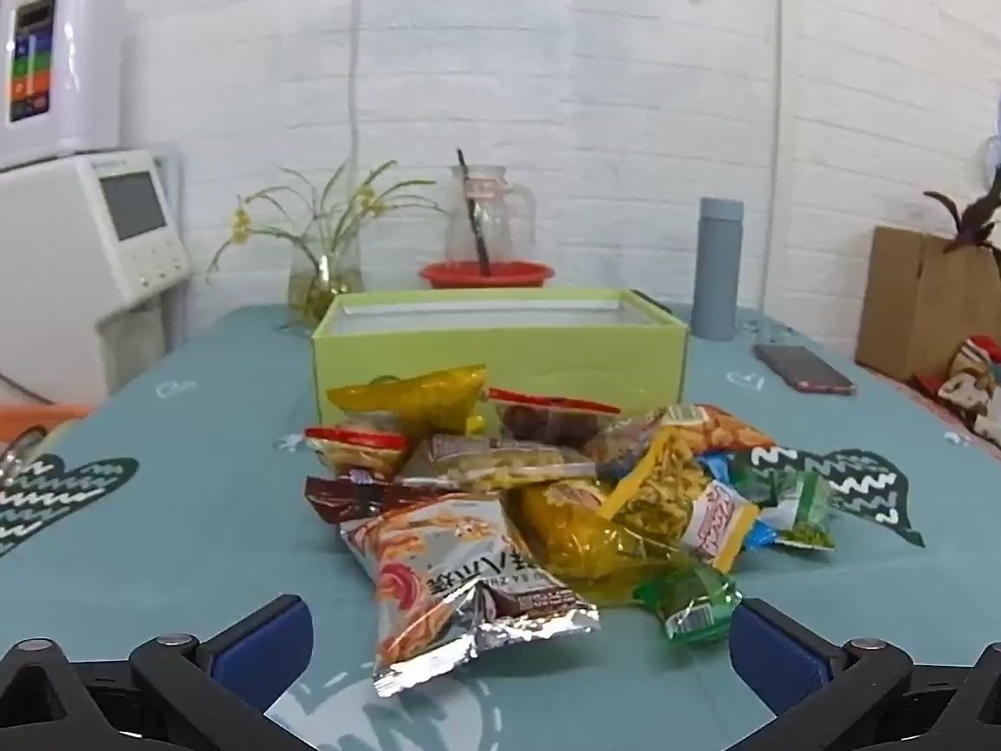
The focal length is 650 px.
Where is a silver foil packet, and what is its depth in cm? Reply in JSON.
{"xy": [466, 592], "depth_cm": 25.7}
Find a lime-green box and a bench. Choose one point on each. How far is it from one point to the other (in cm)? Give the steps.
Lime-green box: pixel (501, 344), depth ≈ 45.8 cm
Bench: pixel (81, 566), depth ≈ 31.6 cm
Offset across the image ≈ 28.9 cm
Depth offset = 45.8 − 31.6 = 14.2 cm
Straight-line distance = √(offset across the image² + depth offset²) = √(28.9² + 14.2²) = 32.2 cm
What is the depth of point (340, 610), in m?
0.305
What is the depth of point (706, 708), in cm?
25.2
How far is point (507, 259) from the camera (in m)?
0.894
